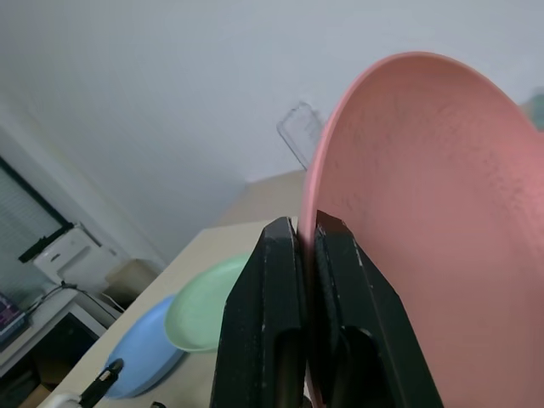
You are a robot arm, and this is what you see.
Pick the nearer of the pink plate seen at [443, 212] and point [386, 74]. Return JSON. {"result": "point [386, 74]"}
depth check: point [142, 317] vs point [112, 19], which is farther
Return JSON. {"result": "point [112, 19]"}
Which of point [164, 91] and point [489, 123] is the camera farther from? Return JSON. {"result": "point [164, 91]"}
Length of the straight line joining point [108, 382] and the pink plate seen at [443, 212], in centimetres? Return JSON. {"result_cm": 40.1}
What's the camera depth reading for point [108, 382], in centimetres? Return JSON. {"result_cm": 38.0}
